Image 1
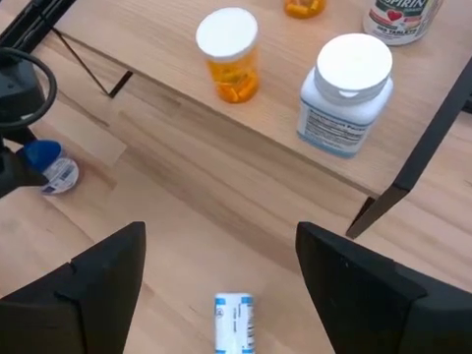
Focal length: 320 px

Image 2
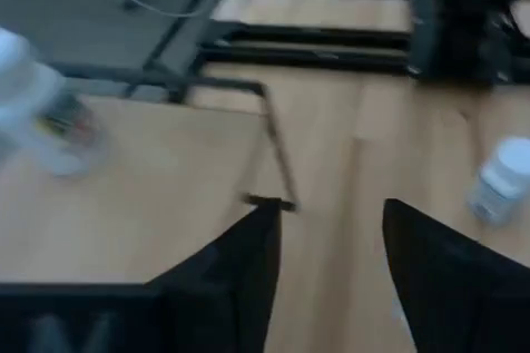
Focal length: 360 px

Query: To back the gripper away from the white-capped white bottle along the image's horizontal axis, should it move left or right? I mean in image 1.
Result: Left
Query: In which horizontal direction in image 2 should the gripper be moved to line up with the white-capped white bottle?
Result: Left
